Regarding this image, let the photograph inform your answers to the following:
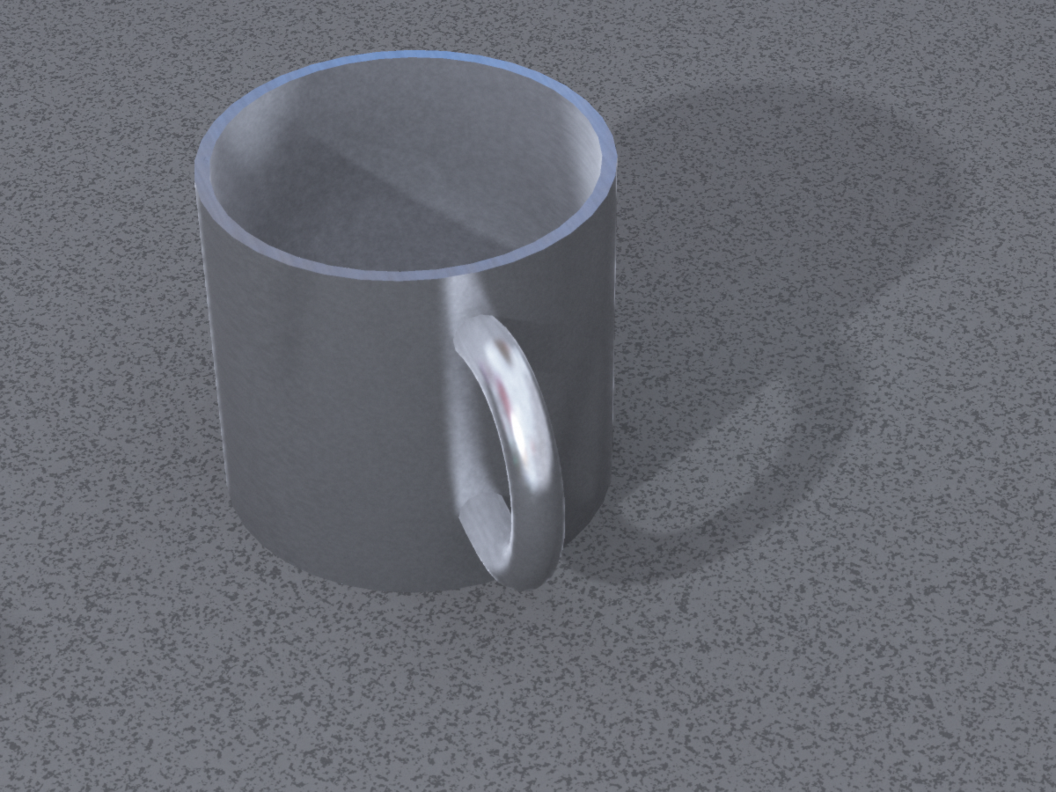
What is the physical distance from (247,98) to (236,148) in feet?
0.035

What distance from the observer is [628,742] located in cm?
48.8

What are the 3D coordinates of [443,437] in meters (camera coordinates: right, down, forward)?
(-0.016, 0.008, 0.497)

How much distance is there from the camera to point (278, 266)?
47.9cm

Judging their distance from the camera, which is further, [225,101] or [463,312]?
[225,101]

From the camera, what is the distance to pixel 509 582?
0.486 metres

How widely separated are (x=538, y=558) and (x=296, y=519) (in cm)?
6.7

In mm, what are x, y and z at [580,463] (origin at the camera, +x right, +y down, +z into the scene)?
(11, 14, 524)

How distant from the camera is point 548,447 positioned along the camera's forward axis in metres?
0.464

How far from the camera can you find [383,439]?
49.7 cm

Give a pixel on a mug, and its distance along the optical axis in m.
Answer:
(413,355), 0.484 m

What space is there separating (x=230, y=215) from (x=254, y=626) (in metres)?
0.085

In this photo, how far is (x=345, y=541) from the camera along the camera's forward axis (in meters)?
0.516

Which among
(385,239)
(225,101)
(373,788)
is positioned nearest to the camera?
(373,788)

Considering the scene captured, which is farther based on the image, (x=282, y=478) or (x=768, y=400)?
(x=768, y=400)

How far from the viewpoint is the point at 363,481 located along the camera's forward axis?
50.4 cm

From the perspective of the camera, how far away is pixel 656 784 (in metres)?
0.479

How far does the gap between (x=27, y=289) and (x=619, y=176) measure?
0.149 meters
